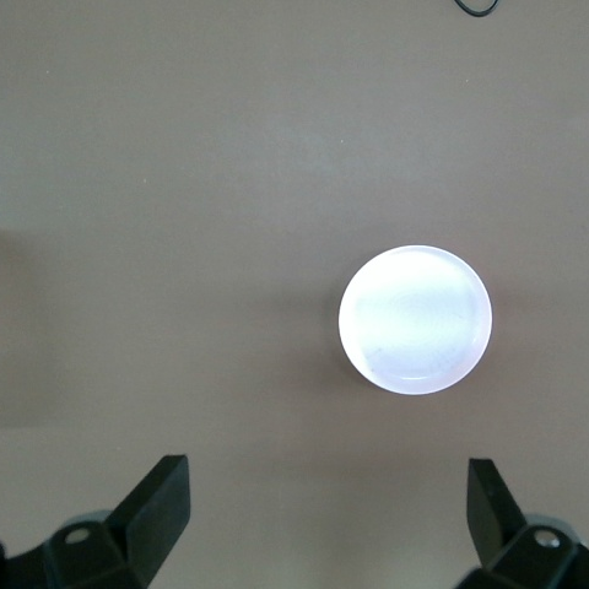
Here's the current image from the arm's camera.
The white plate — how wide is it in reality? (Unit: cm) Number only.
18.5
